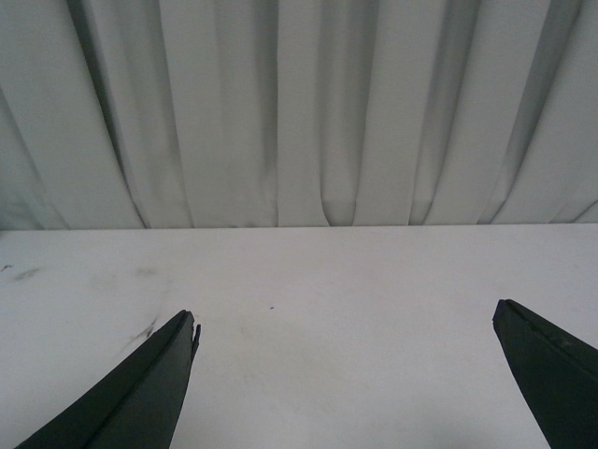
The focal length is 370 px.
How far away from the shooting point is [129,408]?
70 millimetres

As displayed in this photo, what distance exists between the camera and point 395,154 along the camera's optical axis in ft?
1.62

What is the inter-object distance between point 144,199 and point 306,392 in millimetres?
350

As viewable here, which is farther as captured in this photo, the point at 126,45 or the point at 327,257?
the point at 327,257

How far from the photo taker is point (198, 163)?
49.6 cm

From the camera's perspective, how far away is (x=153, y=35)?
1.350 feet

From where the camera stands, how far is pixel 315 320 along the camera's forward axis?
0.46 meters

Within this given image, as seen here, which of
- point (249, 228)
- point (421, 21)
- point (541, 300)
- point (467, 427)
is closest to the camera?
point (467, 427)

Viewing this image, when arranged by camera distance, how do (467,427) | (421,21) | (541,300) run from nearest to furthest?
(467,427) < (421,21) < (541,300)

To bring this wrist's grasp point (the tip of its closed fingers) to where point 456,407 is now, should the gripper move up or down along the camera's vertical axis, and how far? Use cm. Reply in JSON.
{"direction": "down", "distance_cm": 14.8}

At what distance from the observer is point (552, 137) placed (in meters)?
0.50

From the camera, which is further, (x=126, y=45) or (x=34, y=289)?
(x=34, y=289)

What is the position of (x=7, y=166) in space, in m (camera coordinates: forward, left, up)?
(0.501, 0.398, 0.086)

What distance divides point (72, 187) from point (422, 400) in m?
0.52

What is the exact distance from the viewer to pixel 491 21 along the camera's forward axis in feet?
1.37

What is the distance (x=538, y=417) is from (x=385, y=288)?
0.44 m

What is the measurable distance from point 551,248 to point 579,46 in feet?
1.02

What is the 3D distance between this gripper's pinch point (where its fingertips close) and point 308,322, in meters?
0.37

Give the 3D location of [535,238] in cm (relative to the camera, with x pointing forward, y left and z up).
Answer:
(62.7, -40.2, -1.5)

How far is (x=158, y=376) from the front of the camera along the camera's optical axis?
80 millimetres

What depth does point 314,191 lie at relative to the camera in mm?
529

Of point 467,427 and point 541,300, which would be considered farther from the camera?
point 541,300

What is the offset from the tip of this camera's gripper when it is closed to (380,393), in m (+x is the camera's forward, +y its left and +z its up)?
(0.267, -0.073, -0.140)

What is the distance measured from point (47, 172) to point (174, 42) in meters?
0.26

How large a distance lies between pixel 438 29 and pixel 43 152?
514 millimetres

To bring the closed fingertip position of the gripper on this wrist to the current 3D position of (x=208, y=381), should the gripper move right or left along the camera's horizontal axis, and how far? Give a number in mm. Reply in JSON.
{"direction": "left", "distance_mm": 101}

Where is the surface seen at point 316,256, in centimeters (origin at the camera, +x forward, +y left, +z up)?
(58.4, -2.6, -4.3)
